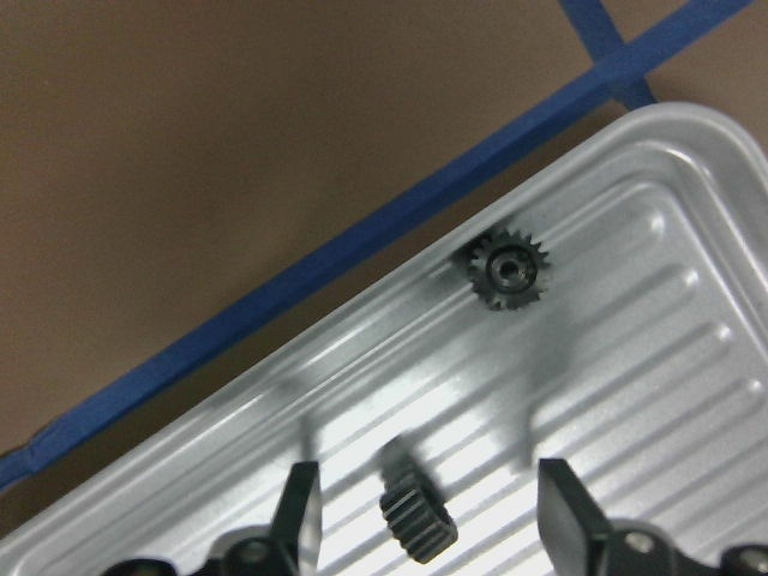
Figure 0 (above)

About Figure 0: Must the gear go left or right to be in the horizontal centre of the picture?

left

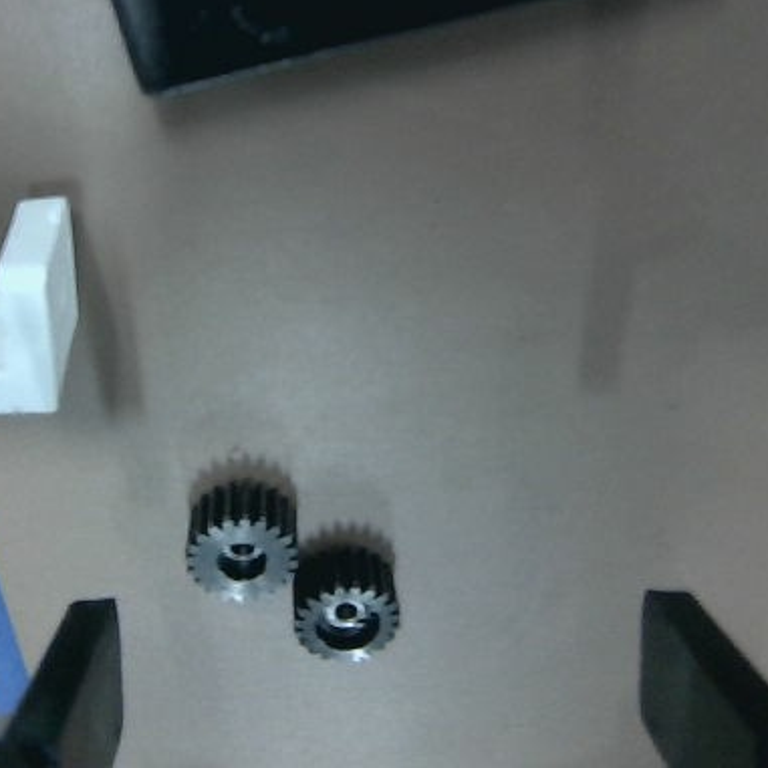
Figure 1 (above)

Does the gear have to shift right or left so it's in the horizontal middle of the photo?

right

